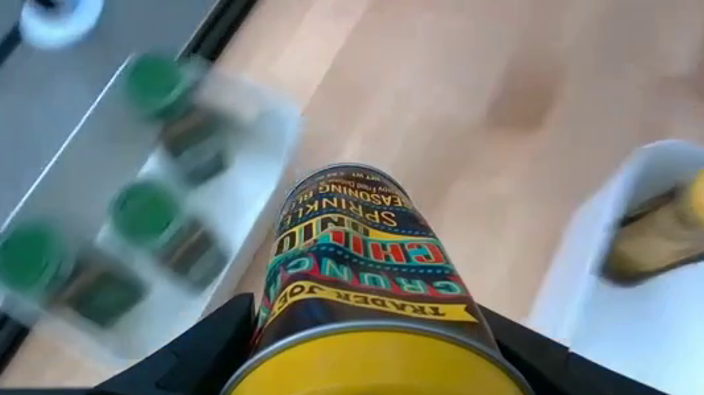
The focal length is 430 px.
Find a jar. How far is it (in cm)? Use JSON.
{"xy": [153, 225], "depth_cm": 23.1}
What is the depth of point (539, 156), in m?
0.351
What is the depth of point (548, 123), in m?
0.359
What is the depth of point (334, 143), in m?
0.364
